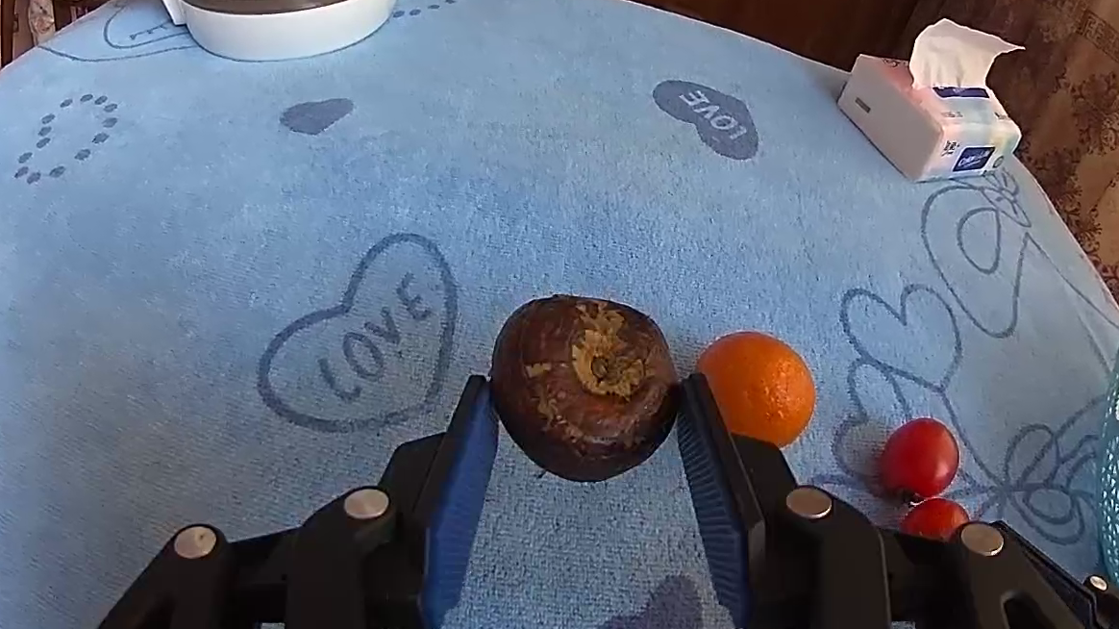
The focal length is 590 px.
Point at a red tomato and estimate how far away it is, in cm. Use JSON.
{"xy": [921, 457], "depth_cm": 16.8}
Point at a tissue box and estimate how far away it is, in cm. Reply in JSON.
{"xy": [948, 132], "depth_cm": 32.1}
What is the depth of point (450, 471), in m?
0.087
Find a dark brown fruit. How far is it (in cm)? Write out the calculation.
Position in the image: (584, 384)
Opposite edges: (491, 385), (676, 391)
Span in pixels = sqrt((676 - 491)^2 + (391 - 385)^2) = 185 px
Real span ≈ 3.8 cm
Distance = focal length * real span / span in pixels = 590 * 3.8 / 185 = 12.1 cm
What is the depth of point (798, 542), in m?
0.072
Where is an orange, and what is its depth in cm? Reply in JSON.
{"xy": [761, 384], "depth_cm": 16.3}
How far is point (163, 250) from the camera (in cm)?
17.5
